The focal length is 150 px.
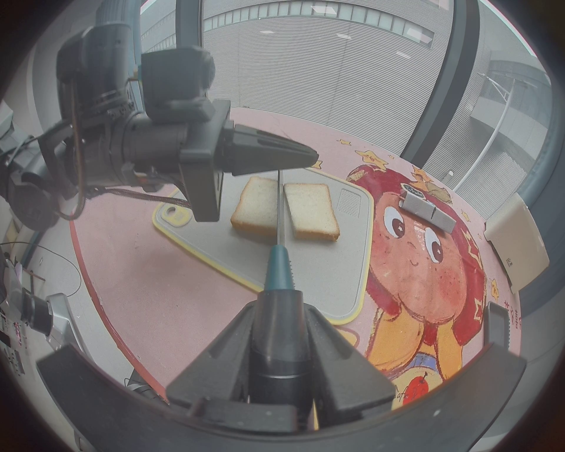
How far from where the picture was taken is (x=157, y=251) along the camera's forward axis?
13.6 cm

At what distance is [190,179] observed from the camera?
66 millimetres

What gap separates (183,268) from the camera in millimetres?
130

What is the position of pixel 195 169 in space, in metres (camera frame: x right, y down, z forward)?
(-0.040, -0.026, 0.062)

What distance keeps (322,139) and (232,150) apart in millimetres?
303

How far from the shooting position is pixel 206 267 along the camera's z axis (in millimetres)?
134

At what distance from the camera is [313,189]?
18.7 centimetres

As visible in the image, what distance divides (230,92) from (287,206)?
3.897 ft

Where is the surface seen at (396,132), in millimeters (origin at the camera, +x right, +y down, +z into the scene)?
(588, -484, 596)

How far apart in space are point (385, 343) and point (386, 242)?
0.117m

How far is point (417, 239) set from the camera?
17.8 centimetres

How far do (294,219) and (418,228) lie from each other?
0.206 meters

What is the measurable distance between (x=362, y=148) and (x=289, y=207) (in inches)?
12.08

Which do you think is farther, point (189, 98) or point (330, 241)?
point (330, 241)

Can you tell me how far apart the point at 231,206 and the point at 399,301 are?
0.219 meters

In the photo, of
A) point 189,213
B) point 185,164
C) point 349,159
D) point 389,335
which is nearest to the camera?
point 185,164

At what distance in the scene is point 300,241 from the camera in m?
0.157

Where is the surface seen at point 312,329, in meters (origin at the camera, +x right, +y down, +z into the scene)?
(0.014, 0.049, 0.063)

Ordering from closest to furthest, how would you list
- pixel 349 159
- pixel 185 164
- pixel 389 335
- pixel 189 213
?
pixel 185 164
pixel 389 335
pixel 189 213
pixel 349 159

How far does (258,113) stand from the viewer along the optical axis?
1.341ft

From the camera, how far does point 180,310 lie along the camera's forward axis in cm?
10.8

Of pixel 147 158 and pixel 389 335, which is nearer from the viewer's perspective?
pixel 147 158
